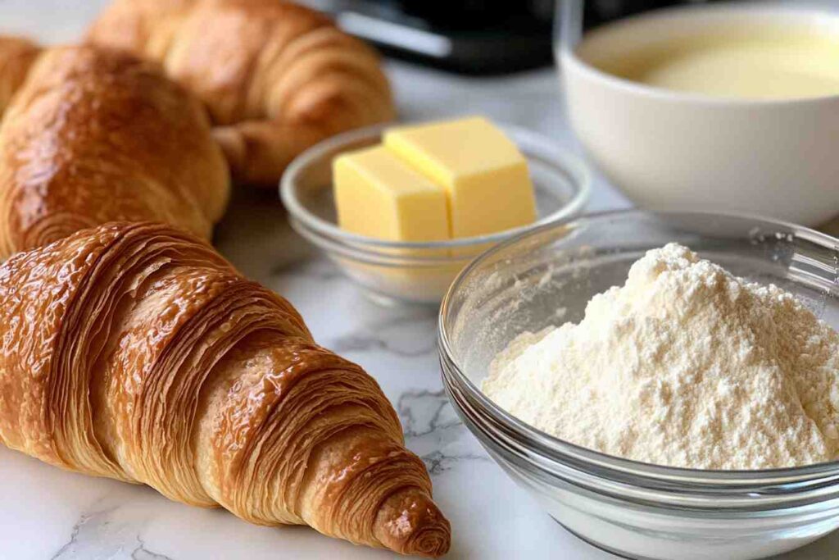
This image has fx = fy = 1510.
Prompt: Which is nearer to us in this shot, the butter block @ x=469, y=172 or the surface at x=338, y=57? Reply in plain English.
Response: Checking the butter block @ x=469, y=172 against the surface at x=338, y=57, the one with less depth is the butter block @ x=469, y=172.

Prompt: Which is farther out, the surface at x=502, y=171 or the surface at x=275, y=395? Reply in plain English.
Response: Comparing the surface at x=502, y=171 with the surface at x=275, y=395, the object at greater depth is the surface at x=502, y=171.

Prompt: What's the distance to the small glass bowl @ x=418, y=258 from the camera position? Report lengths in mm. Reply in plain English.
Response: In this image, the depth of the small glass bowl @ x=418, y=258 is roughly 484 millimetres.

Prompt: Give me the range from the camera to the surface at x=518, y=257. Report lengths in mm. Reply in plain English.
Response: The distance between the lens and the surface at x=518, y=257 is 460 millimetres.

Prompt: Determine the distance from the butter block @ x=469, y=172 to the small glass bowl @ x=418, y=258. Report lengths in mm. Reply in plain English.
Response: The butter block @ x=469, y=172 and the small glass bowl @ x=418, y=258 are 33 millimetres apart.

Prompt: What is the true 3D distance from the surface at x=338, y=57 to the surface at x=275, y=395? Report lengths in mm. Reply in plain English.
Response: The straight-line distance between the surface at x=338, y=57 and the surface at x=275, y=395 is 236 millimetres.

